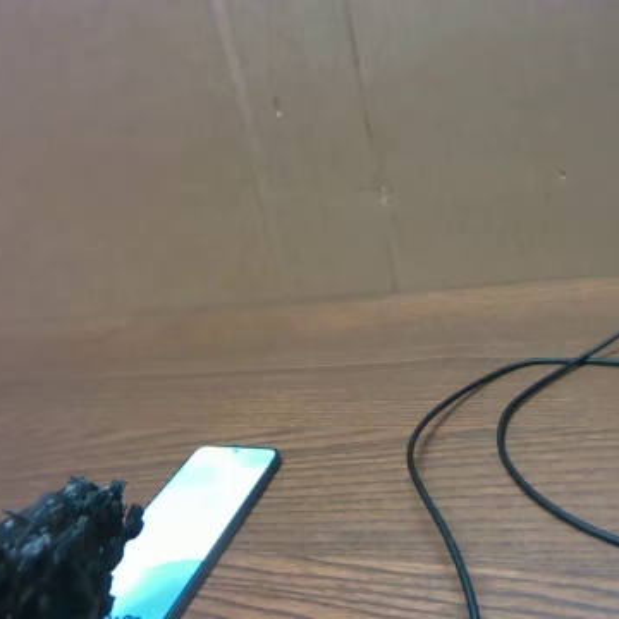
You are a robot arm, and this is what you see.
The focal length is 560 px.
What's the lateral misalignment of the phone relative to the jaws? left 13.4cm
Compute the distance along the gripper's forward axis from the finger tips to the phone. 20.8cm
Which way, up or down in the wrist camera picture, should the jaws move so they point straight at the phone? down
